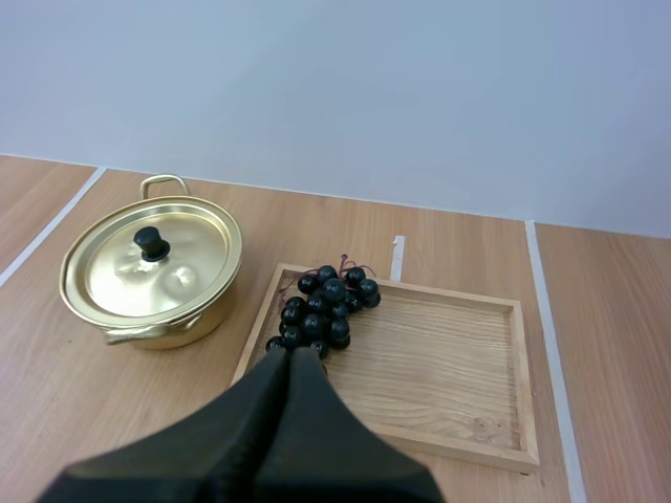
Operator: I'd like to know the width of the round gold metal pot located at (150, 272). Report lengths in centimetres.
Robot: 16.4 cm
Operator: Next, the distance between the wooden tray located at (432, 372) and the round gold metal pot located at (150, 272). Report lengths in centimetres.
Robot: 28.1 cm
